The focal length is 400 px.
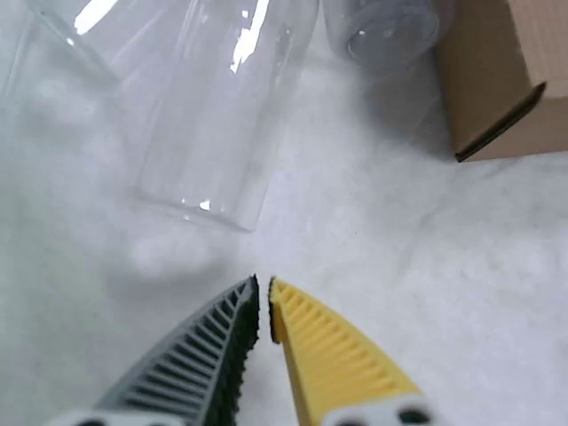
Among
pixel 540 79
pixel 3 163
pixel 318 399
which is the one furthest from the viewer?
pixel 3 163

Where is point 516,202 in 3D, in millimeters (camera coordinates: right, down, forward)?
(102, -5, 176)

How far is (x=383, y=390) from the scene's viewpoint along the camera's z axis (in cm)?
8.7

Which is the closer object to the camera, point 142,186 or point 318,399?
point 318,399

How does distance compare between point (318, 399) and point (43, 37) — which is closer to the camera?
point (318, 399)

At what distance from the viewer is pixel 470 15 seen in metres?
0.166

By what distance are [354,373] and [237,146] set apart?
0.111 m

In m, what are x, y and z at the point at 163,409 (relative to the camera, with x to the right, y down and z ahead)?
(-0.024, 0.039, 0.081)

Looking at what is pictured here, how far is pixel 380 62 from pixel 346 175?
0.172 feet

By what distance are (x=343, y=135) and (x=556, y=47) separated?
85 mm

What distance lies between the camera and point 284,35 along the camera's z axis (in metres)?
0.183

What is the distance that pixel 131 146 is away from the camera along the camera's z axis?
0.175 metres

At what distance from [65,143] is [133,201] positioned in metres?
0.039

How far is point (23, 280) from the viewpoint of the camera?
168 millimetres

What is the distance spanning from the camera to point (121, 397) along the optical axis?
0.270 feet

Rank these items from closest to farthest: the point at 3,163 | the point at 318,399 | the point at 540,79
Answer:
the point at 318,399
the point at 540,79
the point at 3,163

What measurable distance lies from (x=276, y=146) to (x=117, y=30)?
0.086 m

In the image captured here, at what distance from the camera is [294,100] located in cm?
18.4

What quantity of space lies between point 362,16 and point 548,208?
0.117 m

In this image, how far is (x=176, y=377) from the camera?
9.0cm

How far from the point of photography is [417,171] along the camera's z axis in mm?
179

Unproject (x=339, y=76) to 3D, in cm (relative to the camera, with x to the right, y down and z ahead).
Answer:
(2.5, -6.1, 17.9)
